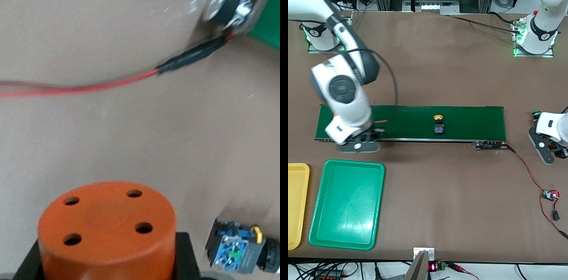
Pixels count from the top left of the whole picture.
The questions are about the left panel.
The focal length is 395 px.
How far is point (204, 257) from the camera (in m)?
0.37
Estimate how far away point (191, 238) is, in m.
0.36
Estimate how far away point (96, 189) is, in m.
0.15
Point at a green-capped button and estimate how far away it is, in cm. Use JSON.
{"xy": [254, 249], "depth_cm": 33.8}
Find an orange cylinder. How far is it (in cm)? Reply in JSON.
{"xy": [106, 233], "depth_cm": 12.1}
